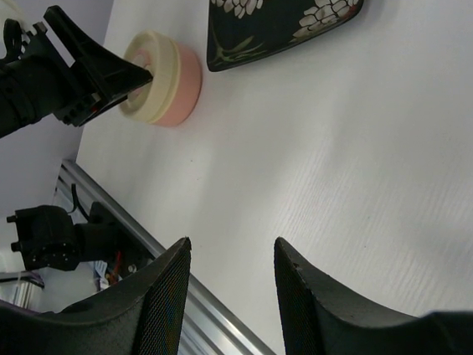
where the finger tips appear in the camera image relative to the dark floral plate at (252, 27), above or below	below
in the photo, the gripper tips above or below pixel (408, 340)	above
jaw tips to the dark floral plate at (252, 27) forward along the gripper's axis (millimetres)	305
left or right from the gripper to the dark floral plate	right
